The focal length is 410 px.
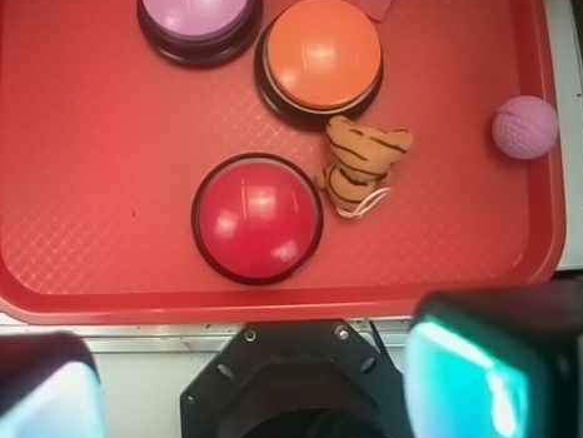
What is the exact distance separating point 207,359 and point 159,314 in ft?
0.153

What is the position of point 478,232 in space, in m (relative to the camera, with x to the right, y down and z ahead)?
(0.134, 0.009, 0.302)

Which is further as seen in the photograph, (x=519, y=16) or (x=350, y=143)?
(x=519, y=16)

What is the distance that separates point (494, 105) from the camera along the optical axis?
0.307 m

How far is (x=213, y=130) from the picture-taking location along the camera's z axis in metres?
0.284

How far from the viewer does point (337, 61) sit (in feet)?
0.846

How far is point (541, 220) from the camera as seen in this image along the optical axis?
0.979 feet

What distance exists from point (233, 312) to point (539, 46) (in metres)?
0.290

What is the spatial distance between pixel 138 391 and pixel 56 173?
0.161 m

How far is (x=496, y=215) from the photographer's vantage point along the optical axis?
0.997 feet

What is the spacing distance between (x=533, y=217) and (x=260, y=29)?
0.239m

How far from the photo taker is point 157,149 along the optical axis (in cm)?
28.0

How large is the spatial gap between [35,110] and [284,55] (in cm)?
17.8

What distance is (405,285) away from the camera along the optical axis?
0.293m

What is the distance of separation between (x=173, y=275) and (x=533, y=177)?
0.266 meters

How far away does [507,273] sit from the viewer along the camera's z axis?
30.2cm

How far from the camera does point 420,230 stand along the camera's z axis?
0.298 metres

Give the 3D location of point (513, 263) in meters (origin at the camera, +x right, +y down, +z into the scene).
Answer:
(0.161, 0.032, 0.304)

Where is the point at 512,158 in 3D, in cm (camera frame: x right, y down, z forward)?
(16.2, -4.4, 30.7)
